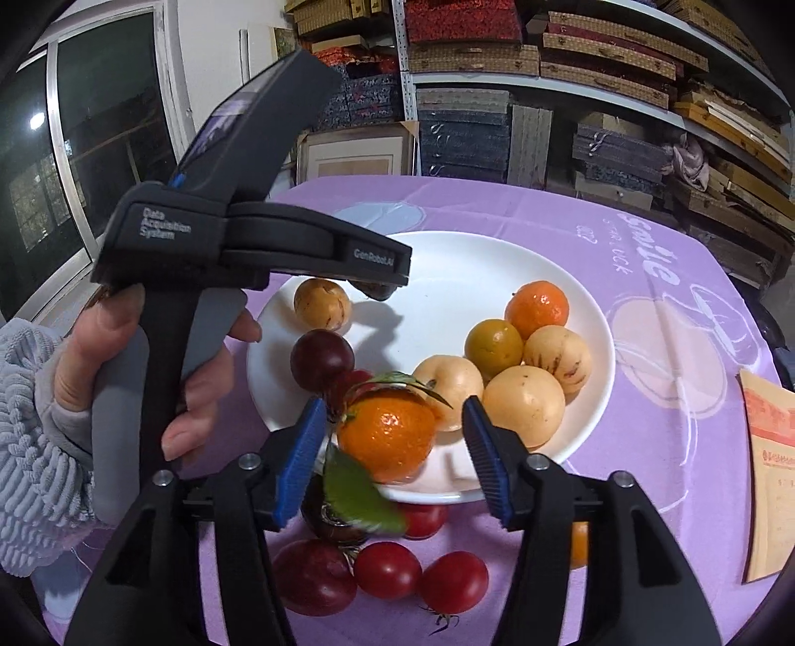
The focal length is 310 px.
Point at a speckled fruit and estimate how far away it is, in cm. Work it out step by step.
Pixel: (322, 303)
Opposite edges: (293, 301), (352, 308)
Size in pixels = √((352 − 293)² + (308 − 301)²) = 59 px
Actual size ≈ 4.4 cm
Depth = focal length × actual size ÷ size in pixels = 310 × 4.4 ÷ 59 = 23.1 cm
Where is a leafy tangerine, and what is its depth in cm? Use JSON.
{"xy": [388, 438], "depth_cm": 12.4}
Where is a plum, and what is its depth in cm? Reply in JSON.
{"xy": [322, 358], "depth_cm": 17.6}
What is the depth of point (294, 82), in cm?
8.4
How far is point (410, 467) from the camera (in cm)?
12.6
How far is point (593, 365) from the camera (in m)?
0.165
